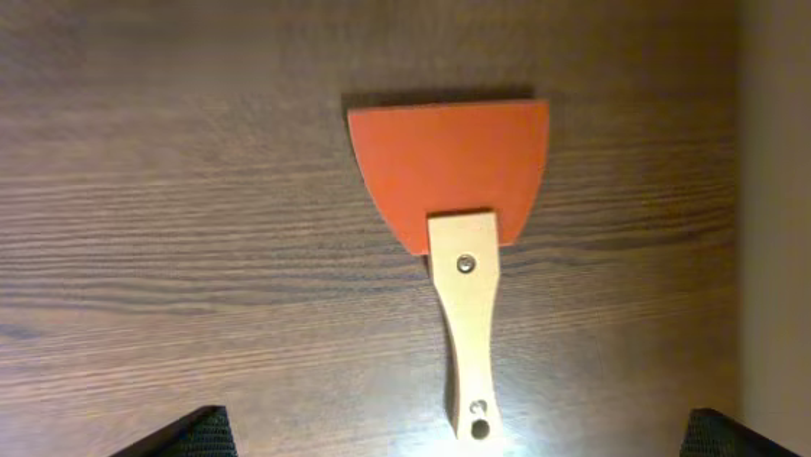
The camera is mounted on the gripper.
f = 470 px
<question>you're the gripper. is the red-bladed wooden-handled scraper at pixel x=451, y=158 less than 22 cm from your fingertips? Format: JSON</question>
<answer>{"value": true}</answer>
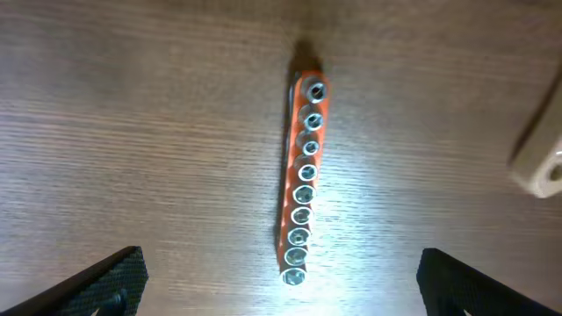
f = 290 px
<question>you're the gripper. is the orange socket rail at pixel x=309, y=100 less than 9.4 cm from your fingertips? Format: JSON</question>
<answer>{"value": true}</answer>
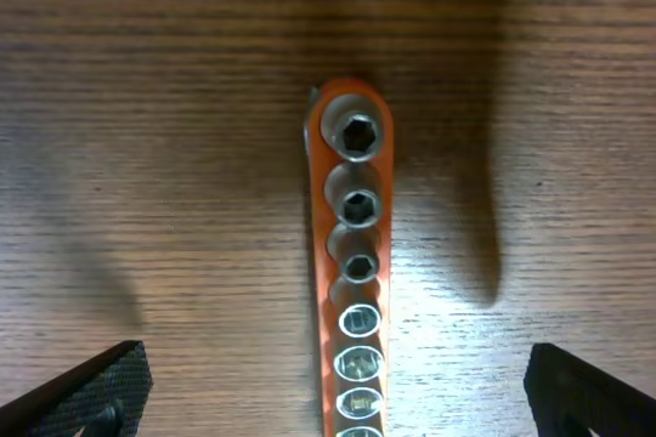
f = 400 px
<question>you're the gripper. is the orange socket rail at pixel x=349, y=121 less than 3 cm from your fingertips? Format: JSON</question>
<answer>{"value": false}</answer>
